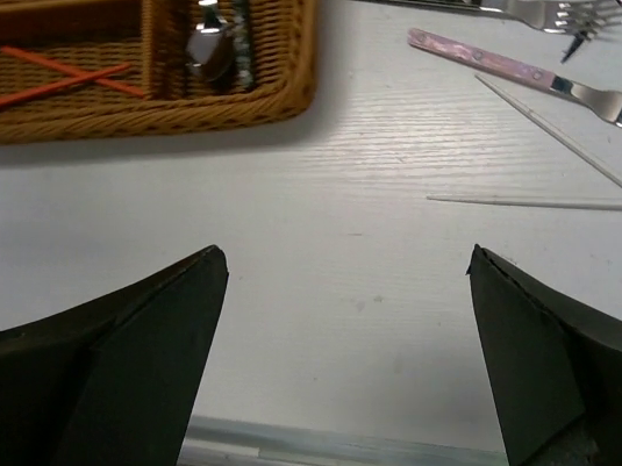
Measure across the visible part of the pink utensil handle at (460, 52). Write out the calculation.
Real size ≈ 11.5 cm
Edge pixels: (409, 35), (552, 83)
Size in pixels = √((552 - 409)² + (83 - 35)²) = 151 px
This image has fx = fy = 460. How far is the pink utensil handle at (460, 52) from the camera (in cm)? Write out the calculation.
Depth = focal length · real size / size in pixels = 460 · 11.5 / 151 = 35.0 cm
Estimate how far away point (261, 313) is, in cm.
37.2
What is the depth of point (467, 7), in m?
0.350
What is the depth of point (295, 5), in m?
0.320
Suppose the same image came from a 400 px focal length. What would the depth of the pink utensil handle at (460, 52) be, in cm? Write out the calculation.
Depth = focal length · real size / size in pixels = 400 · 11.5 / 151 = 30.5 cm
